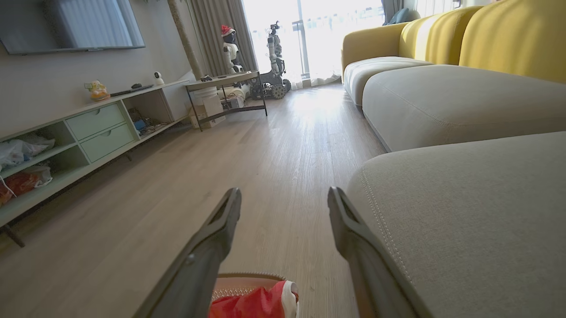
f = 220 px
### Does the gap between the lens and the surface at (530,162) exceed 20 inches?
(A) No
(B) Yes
(A) No

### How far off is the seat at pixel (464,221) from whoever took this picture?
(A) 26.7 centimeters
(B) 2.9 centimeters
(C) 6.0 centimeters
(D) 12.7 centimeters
(A) 26.7 centimeters

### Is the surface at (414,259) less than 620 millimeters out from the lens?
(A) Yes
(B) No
(A) Yes

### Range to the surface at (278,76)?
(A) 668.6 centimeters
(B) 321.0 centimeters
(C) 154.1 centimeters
(B) 321.0 centimeters

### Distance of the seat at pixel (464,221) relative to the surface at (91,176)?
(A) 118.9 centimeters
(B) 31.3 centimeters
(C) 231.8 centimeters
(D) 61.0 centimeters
(C) 231.8 centimeters

